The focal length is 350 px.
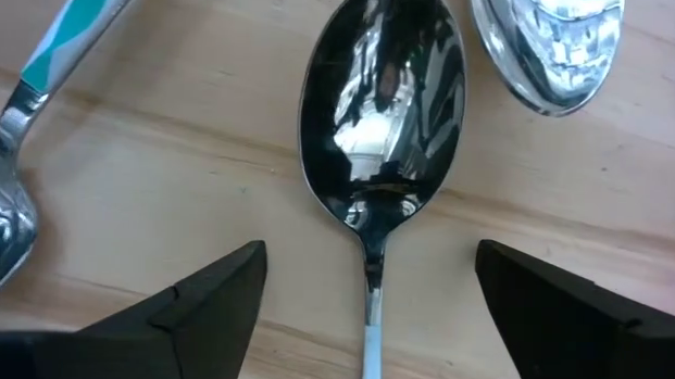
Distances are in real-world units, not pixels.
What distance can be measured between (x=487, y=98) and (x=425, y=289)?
0.203 ft

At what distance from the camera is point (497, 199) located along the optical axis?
108 mm

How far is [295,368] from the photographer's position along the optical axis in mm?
118

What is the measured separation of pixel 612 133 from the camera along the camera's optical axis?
105 millimetres

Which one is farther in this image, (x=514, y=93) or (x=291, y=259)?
(x=291, y=259)

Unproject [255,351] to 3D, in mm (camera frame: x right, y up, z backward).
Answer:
(-27, -54, -116)

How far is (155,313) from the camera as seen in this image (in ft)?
0.209

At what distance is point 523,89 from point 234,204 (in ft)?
0.269

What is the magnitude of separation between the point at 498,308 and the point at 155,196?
101 millimetres

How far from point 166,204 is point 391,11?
80 millimetres

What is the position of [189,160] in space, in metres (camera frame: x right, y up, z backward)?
(-0.042, 0.008, -0.101)

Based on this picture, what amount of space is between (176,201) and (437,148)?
75 millimetres

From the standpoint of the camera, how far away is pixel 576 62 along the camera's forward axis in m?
0.078

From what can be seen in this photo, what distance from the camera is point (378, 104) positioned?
8.0 cm

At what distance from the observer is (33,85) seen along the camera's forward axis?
85 millimetres

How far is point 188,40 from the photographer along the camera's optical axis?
94 mm

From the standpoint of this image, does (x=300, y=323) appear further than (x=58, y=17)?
Yes

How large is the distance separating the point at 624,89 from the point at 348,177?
8.7cm

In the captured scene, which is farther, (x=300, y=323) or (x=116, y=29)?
(x=300, y=323)

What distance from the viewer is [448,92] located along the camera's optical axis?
0.080 m

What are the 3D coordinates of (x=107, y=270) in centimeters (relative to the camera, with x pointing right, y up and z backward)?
(-7.0, -2.5, -10.7)
